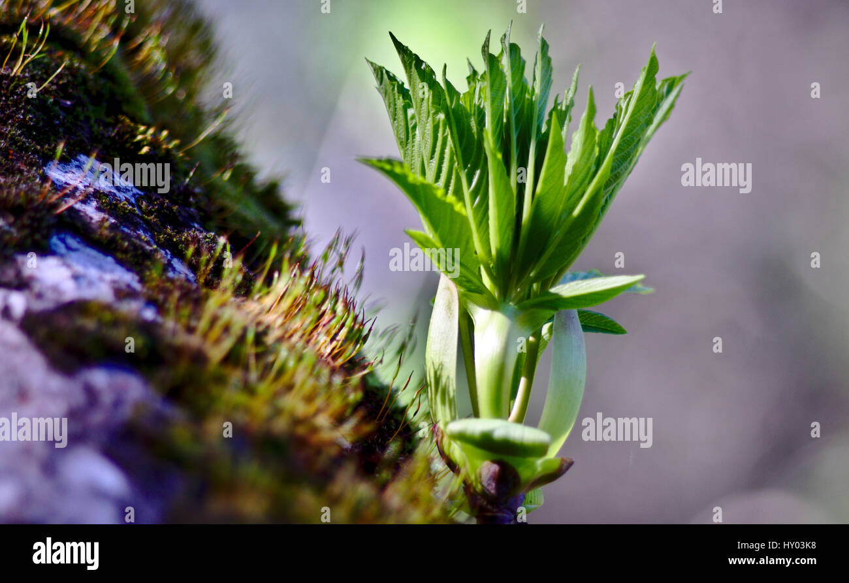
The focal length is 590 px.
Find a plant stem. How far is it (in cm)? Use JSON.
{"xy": [469, 358], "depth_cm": 11.6}
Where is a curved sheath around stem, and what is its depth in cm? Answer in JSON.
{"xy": [563, 379], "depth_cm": 10.5}
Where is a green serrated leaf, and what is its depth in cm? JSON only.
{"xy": [499, 209], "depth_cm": 10.4}
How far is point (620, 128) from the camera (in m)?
0.108
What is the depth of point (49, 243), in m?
0.095
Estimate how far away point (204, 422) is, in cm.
8.0
